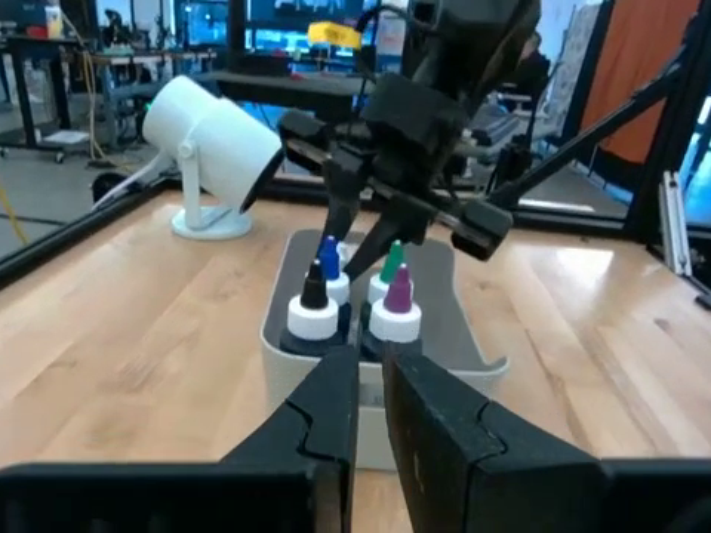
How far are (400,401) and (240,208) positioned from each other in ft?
1.758

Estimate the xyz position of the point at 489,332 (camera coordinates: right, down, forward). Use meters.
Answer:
(0.127, 0.063, 0.466)

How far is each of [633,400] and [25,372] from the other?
0.468 meters

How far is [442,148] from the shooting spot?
0.308 metres

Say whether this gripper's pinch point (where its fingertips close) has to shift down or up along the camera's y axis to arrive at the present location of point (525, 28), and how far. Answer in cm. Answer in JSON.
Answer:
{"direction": "up", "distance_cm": 16.8}

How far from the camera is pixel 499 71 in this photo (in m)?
0.329

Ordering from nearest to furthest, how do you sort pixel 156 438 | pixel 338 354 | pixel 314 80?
1. pixel 338 354
2. pixel 156 438
3. pixel 314 80

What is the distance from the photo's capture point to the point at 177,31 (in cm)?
405.6

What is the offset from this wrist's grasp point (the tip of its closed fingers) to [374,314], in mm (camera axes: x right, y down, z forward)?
(8, 7, 163)

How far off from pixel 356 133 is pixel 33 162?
416.4cm

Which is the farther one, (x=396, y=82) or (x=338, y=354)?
(x=396, y=82)

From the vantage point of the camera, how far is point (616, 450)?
338mm

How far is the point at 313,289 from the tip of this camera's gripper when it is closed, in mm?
152

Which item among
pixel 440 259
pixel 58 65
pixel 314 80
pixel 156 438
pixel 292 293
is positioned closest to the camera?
pixel 156 438

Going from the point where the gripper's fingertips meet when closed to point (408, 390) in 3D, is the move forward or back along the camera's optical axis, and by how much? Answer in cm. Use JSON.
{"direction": "back", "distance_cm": 2.6}

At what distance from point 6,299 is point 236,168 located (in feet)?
0.899

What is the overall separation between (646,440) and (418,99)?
0.286 meters

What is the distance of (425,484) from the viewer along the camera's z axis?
0.250 feet

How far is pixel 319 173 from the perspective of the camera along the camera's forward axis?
0.382 meters

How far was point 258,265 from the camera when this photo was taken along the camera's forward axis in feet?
1.789

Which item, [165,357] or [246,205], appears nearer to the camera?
[165,357]

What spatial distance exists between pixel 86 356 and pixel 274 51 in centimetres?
111.0

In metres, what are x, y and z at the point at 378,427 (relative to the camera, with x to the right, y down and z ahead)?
(0.013, 0.093, 0.278)

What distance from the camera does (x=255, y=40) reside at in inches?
48.31

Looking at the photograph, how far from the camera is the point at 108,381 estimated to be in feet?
1.107

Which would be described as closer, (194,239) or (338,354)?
(338,354)

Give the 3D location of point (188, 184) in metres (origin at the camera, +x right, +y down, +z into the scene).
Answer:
(-0.202, -0.100, 0.568)
